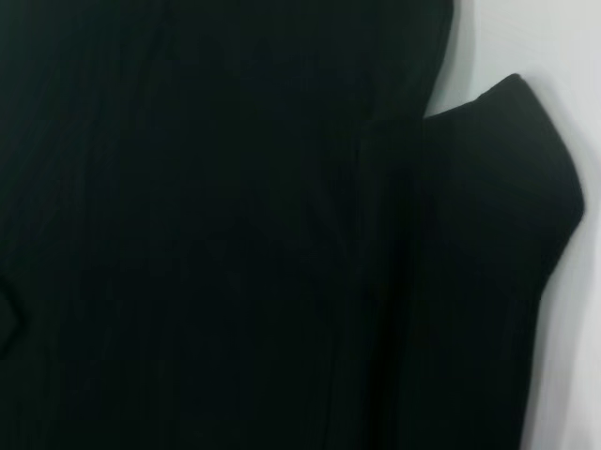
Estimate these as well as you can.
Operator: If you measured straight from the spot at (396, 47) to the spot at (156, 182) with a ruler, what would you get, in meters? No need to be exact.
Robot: about 0.16 m
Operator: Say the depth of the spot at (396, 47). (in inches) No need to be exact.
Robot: about 11 in
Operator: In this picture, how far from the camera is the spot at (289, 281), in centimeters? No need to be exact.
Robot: about 27 cm
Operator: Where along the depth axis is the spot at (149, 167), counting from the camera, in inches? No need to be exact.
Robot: about 14 in
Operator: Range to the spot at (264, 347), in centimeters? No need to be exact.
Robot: about 26 cm
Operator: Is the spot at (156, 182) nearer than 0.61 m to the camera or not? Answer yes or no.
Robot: yes
